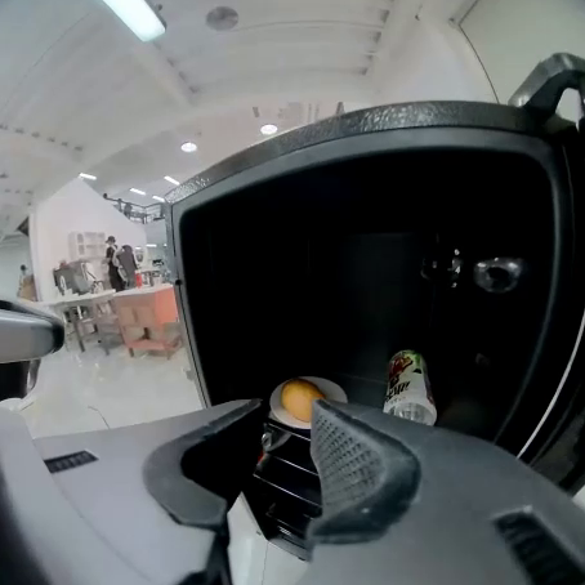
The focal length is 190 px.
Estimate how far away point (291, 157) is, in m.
0.131
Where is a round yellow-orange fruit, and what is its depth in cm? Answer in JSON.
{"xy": [299, 394], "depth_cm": 32.8}
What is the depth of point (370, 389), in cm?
44.8
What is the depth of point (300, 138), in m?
0.123
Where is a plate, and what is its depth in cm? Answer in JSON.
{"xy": [331, 389], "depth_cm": 40.7}
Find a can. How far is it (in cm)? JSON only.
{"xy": [409, 398], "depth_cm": 26.2}
